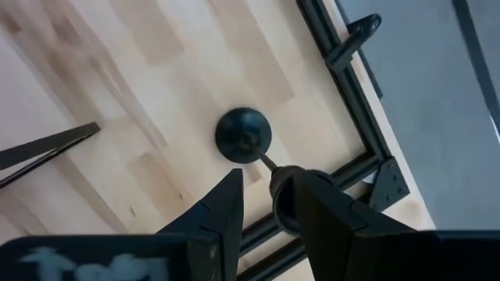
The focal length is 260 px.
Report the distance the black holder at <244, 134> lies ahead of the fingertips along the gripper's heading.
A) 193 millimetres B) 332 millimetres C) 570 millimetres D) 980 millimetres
A
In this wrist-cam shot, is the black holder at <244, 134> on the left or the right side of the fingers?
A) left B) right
A
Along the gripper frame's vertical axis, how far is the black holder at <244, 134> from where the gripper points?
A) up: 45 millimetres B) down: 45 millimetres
B
